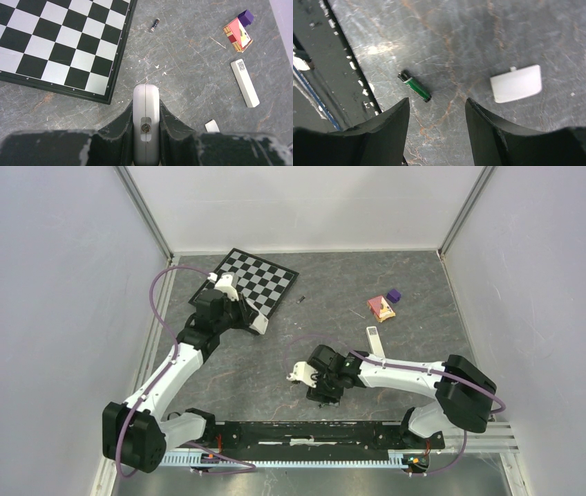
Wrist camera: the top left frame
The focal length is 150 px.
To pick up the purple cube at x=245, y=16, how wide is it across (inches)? Something like 2 in.
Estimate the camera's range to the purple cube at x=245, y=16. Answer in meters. Maybe 0.48 m.
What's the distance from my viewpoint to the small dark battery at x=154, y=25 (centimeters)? Roughly 37 cm from the viewpoint.
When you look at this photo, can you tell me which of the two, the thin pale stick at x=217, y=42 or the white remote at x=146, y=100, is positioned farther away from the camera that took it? My answer is the thin pale stick.
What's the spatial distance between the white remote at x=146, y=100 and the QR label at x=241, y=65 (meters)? roughly 0.46 m
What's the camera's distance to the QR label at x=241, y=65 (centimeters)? Approximately 45 cm.
